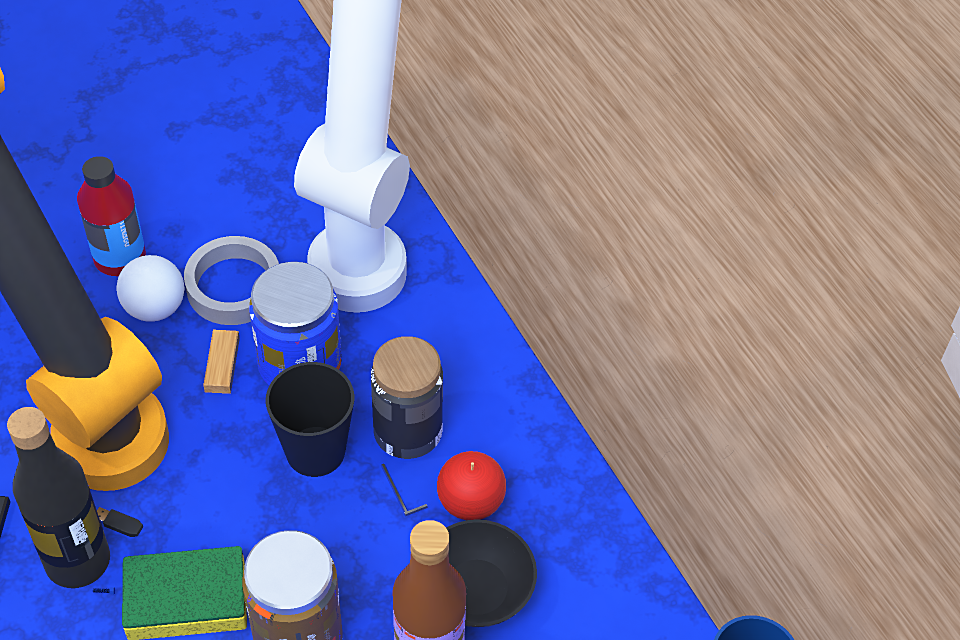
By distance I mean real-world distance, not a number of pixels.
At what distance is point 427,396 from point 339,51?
0.32 metres

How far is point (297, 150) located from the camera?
1767 millimetres

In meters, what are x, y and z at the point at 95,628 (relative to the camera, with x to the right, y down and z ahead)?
(-0.342, 0.275, 1.424)

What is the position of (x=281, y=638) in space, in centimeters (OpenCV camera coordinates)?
(-16.5, 26.6, 133.4)

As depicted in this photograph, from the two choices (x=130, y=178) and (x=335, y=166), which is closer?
(x=335, y=166)

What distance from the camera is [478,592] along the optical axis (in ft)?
4.76

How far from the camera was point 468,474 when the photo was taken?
146.0 cm

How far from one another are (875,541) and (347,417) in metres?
1.07

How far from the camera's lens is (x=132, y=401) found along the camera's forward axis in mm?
1441

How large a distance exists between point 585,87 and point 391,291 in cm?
122.8

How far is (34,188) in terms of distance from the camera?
5.658 ft

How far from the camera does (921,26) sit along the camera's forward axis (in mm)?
2882

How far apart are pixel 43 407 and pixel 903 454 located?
4.460 feet

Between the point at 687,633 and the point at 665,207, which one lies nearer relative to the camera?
the point at 687,633

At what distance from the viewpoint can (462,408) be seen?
5.160ft

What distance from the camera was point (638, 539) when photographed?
1492mm
